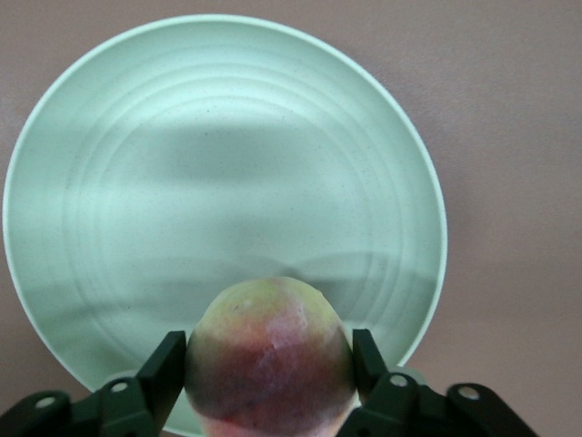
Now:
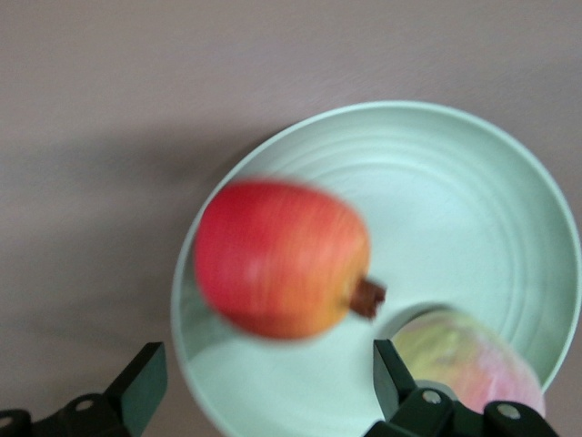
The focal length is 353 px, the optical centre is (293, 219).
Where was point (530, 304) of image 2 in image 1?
[403, 271]
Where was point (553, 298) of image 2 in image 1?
[426, 266]
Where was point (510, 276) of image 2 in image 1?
[384, 237]
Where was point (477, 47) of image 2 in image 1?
out of view
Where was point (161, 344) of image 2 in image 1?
on the gripper
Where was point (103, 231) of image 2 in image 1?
out of view
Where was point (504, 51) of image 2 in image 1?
out of view
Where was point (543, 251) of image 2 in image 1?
[420, 212]
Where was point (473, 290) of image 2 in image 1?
[343, 248]
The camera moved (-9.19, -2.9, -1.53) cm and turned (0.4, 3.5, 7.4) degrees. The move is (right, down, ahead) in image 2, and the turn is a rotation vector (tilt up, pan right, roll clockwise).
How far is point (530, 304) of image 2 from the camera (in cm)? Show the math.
In image 1: (403, 271)
Lens distortion: small
Corrected for the turn = (403, 271) rotated by (-0.4, -3.5, -7.4) degrees = (386, 260)
Disparity in x = 386 - 530 = -144 px
Pixels from centre = 386 - 293 = 93 px
Depth = (focal length * move right - pixels from centre * move ahead) / disparity = (353 * (-9.19) - 93 * (-1.53)) / (-144) = (-3244.07 - (-142.29)) / (-144) = -3101.78 / (-144) = 21.5 cm
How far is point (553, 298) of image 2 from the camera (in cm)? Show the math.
In image 1: (426, 266)
Lens distortion: small
Corrected for the turn = (426, 266) rotated by (-0.4, -3.5, -7.4) degrees = (407, 252)
Disparity in x = 407 - 553 = -146 px
Pixels from centre = 407 - 293 = 114 px
Depth = (focal length * move right - pixels from centre * move ahead) / disparity = (353 * (-9.19) - 114 * (-1.53)) / (-146) = (-3244.07 - (-174.42)) / (-146) = -3069.65 / (-146) = 21.0 cm
